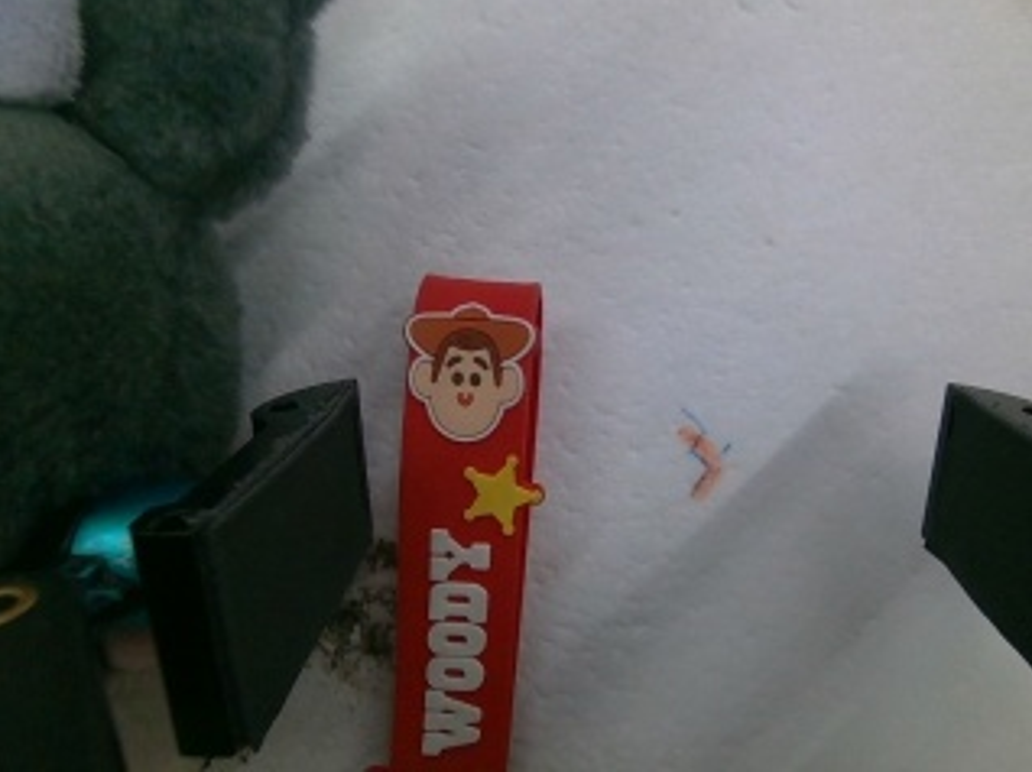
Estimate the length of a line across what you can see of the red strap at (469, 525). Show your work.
True span ≈ 1.7 cm
Opposite edges: (399, 523), (528, 527)
Span in the image = √((528 - 399)² + (527 - 523)²) = 129 px
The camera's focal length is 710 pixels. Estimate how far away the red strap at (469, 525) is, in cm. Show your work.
Depth = focal length · true span / span in the image = 710 · 1.7 / 129 = 9.4 cm
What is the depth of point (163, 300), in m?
0.073
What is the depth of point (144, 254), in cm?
7.0
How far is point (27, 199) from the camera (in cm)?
6.2
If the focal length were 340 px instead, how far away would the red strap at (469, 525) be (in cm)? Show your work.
Depth = focal length · true span / span in the image = 340 · 1.7 / 129 = 4.5 cm
